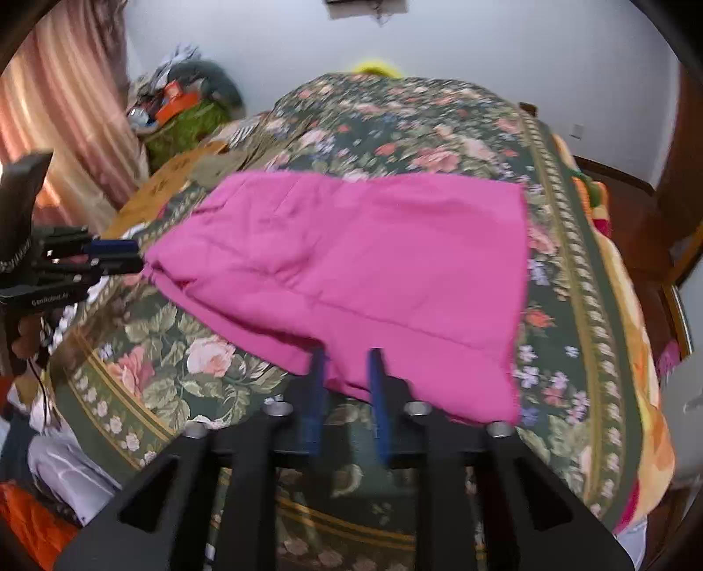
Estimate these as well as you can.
For the log: distance between the spot at pixel (x=328, y=399) and the spot at pixel (x=442, y=362)? Report lengths in millimetres.
Answer:
68
i need the depth for the spot at pixel (x=520, y=107)
Report lengths in millimetres.
Answer:
636
What's the range from the camera to the spot at pixel (x=561, y=379)? Report lengths in millimetres.
Answer:
137
From the camera's point of view, which is nearer: the spot at pixel (x=238, y=249) or the spot at pixel (x=442, y=362)?
Answer:
spot at pixel (x=442, y=362)
Tell me how much more distant the spot at pixel (x=261, y=87) is than the spot at pixel (x=544, y=142). Report lengths in millimetres.
Answer:
1007
Camera-to-spot at pixel (x=328, y=399) range? Report lengths in millimetres.
Answer:
140
Distance of the spot at pixel (x=238, y=249) relative to the spot at pixel (x=520, y=107)? Report lengths in millimetres.
Answer:
1029
